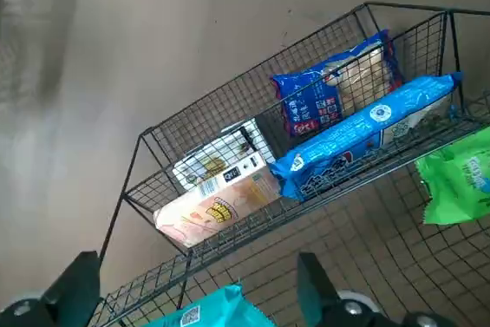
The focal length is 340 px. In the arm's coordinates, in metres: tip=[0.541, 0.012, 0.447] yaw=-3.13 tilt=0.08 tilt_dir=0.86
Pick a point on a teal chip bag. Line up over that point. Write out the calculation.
Teal chip bag: pixel (222, 317)
Where the gripper would land: (228, 124)
Gap right in the image ~ 0.006 m
Gap up in the image ~ -0.083 m
Image right, in the arm's axes = (cos(yaw), sin(yaw)) = (cos(-3.13), sin(-3.13)) = (-1.000, -0.012)
Image up, in the arm's axes = (-sin(yaw), cos(yaw)) = (0.012, -1.000)
Move = gap right * image right + gap up * image up = 0.006 * (-1.000, -0.012) + (-0.083) * (0.012, -1.000) = (-0.007, 0.083) m
Goal = tip + move = (0.541, 0.012) + (-0.007, 0.083) = (0.534, 0.095) m
Distance to move = sqrt((-0.007)**2 + 0.083**2) = 0.083 m
Lined up already (within 0.02 m)? 0.083 >= 0.02, so no
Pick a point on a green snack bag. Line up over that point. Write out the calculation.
Green snack bag: pixel (457, 173)
Where the gripper would land: (228, 124)
Gap right in the image ~ 0.146 m
Gap up in the image ~ 0.024 m (measured parallel to the ground, though from here the point appears below the landing spot)
Image right, in the arm's axes = (cos(yaw), sin(yaw)) = (cos(-3.13), sin(-3.13)) = (-1.000, -0.012)
Image up, in the arm's axes = (-sin(yaw), cos(yaw)) = (0.012, -1.000)
Move = gap right * image right + gap up * image up = 0.146 * (-1.000, -0.012) + 0.024 * (0.012, -1.000) = (-0.146, -0.026) m
Goal = tip + move = (0.541, 0.012) + (-0.146, -0.026) = (0.395, -0.014) m
Distance to move = sqrt((-0.146)**2 + (-0.026)**2) = 0.148 m
Lined up already (within 0.02 m)? 0.148 >= 0.02, so no
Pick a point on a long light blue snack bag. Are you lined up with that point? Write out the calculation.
Long light blue snack bag: pixel (328, 153)
Where the gripper would land: (228, 124)
Gap right in the image ~ 0.120 m
Gap up in the image ~ -0.006 m
Image right, in the arm's axes = (cos(yaw), sin(yaw)) = (cos(-3.13), sin(-3.13)) = (-1.000, -0.012)
Image up, in the arm's axes = (-sin(yaw), cos(yaw)) = (0.012, -1.000)
Move = gap right * image right + gap up * image up = 0.120 * (-1.000, -0.012) + (-0.006) * (0.012, -1.000) = (-0.120, 0.005) m
Goal = tip + move = (0.541, 0.012) + (-0.120, 0.005) = (0.421, 0.017) m
Distance to move = sqrt((-0.120)**2 + 0.005**2) = 0.120 m
Lined up (within 0.02 m)? 0.120 >= 0.02, so no
